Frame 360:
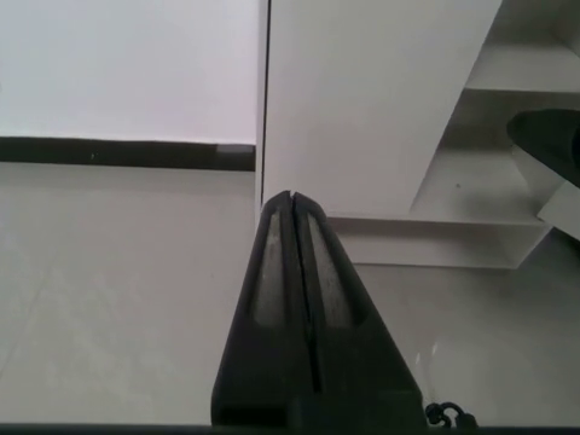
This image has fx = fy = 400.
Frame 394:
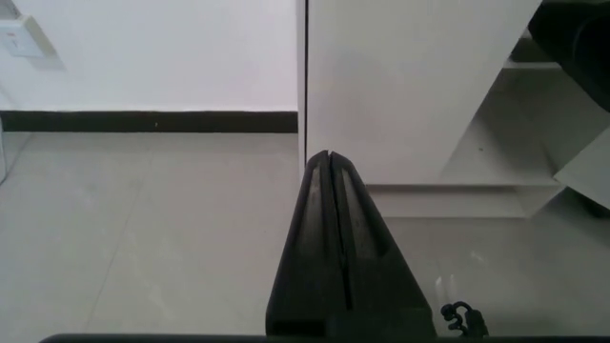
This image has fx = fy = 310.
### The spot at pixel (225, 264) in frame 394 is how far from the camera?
62.1 cm

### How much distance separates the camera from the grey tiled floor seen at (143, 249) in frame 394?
63.9 cm

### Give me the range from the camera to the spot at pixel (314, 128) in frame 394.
46.0 cm

